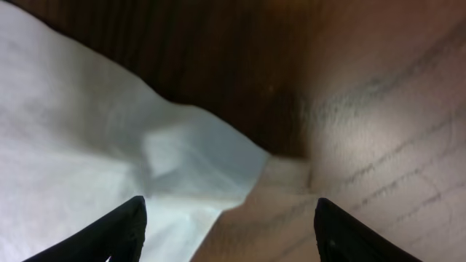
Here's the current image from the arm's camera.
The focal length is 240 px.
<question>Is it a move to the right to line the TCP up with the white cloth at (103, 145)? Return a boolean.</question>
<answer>False</answer>
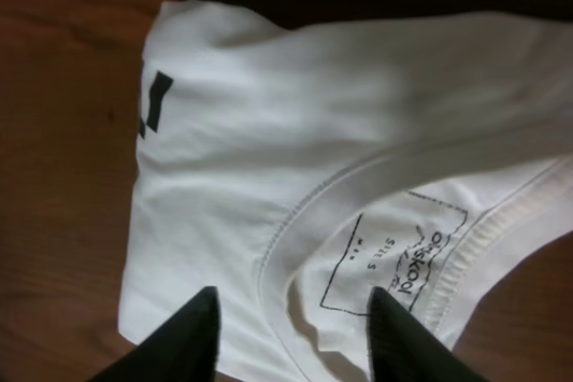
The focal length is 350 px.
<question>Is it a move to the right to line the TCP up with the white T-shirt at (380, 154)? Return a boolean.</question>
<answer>True</answer>
